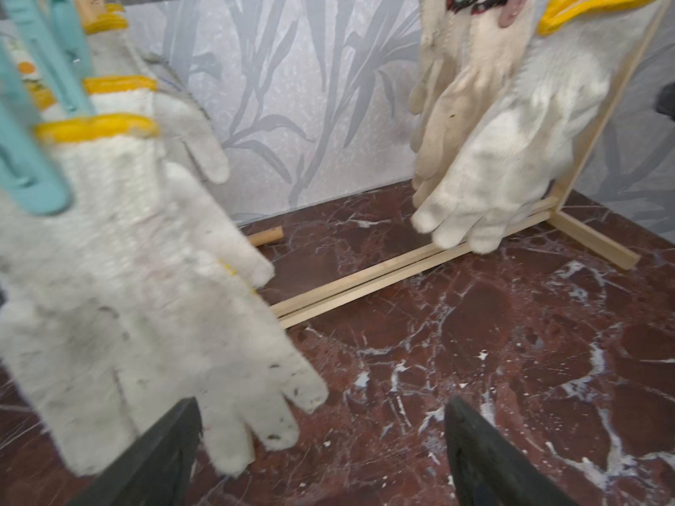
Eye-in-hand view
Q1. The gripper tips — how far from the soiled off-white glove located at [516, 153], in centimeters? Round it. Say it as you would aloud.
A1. twenty-five centimetres

